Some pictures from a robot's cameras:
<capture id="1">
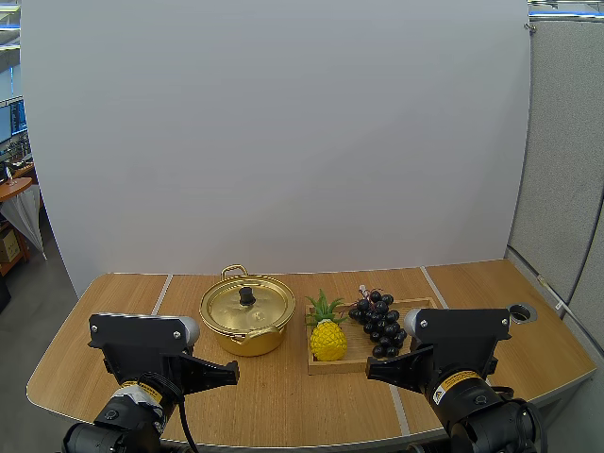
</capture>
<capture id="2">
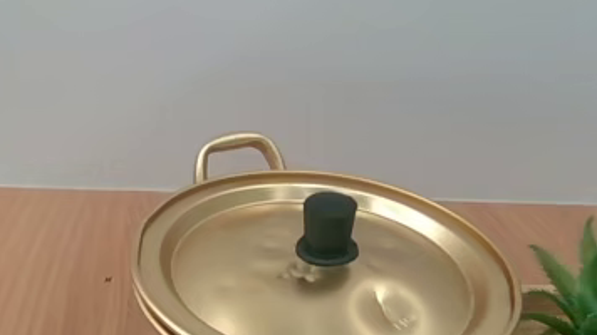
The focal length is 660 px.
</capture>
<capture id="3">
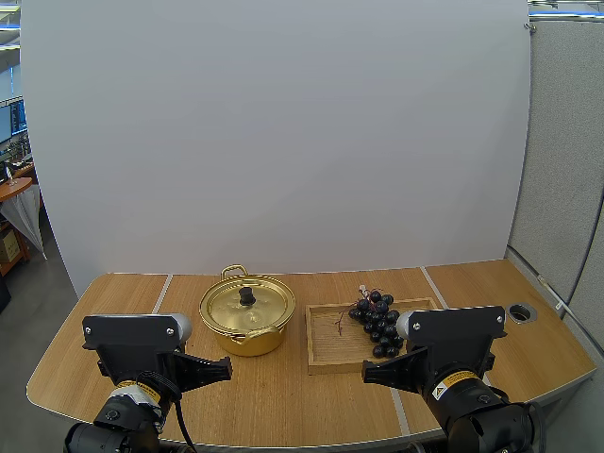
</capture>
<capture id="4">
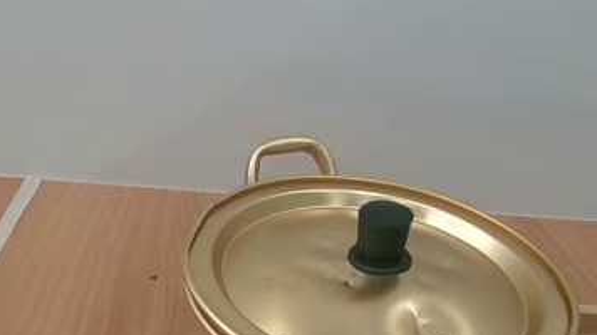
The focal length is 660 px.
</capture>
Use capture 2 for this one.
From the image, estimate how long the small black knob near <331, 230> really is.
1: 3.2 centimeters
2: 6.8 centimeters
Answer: 1: 3.2 centimeters
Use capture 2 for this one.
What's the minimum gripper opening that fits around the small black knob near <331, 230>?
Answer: 2.1 centimeters
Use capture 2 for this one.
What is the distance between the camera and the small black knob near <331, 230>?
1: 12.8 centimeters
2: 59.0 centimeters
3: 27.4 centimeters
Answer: 3: 27.4 centimeters
